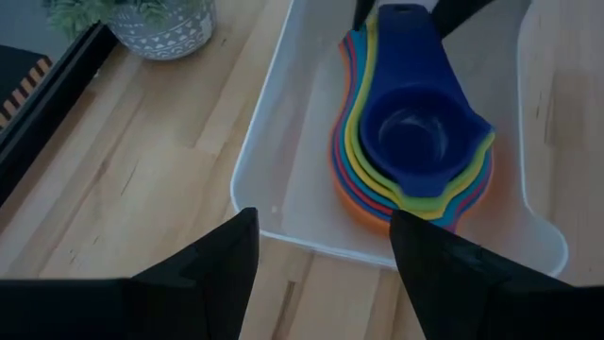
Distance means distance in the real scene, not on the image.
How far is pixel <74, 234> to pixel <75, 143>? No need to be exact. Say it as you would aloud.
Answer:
Eight centimetres
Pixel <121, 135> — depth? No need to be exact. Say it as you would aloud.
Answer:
Twenty-five centimetres
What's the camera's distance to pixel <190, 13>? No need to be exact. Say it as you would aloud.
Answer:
Twenty-three centimetres
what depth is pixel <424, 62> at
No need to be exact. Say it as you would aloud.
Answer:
Fifteen centimetres
